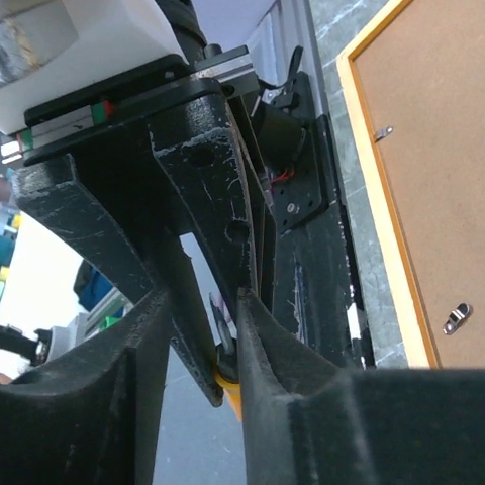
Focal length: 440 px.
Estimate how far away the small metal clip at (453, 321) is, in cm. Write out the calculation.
Real size ≈ 2.4 cm
Opposite edges: (444, 333), (468, 304)
Apparent size = sqrt((468 - 444)^2 + (333 - 304)^2) = 38 px
Depth = focal length * real size / apparent size = 440 * 2.4 / 38 = 27.8 cm
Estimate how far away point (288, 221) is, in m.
0.461
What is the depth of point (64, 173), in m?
0.120
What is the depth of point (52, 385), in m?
0.066
